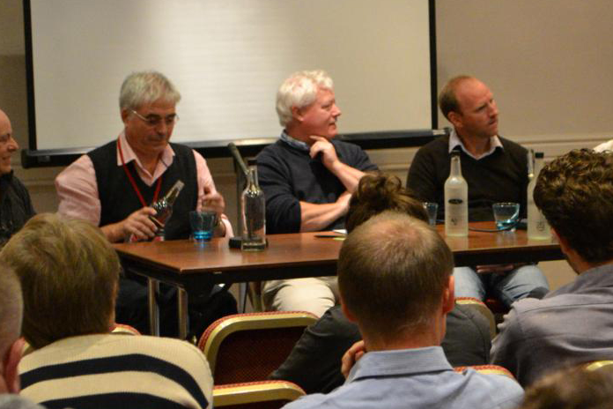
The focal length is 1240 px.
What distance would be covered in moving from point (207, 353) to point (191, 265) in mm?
815

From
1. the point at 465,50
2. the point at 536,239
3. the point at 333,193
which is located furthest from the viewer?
the point at 465,50

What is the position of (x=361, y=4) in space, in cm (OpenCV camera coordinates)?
(26, -93, 578)

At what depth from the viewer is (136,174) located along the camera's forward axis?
465 centimetres

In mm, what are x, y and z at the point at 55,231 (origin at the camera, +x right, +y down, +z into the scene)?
(-416, 45, 2120)

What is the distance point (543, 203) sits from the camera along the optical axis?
286 centimetres

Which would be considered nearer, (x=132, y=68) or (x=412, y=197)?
(x=412, y=197)

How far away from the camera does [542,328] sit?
2.57 metres

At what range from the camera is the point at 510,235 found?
426 cm

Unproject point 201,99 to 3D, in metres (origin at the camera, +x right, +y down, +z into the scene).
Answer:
(-0.47, -0.47, 5.64)

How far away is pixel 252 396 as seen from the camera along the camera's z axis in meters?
2.29

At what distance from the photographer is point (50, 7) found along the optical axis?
540 centimetres

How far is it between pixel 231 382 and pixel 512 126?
3.48 m

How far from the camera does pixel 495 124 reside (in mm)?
4939

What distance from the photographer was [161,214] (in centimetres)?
454

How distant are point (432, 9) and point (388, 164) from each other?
0.78m

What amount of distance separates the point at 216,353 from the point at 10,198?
6.01 feet

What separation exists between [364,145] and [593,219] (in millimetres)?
3070

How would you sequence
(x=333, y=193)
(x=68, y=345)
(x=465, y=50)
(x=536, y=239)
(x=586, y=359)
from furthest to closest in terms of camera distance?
(x=465, y=50) → (x=333, y=193) → (x=536, y=239) → (x=586, y=359) → (x=68, y=345)

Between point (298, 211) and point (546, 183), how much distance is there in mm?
1865

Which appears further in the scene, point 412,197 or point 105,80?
point 105,80

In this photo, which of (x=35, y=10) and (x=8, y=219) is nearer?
(x=8, y=219)

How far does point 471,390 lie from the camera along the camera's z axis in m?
1.96
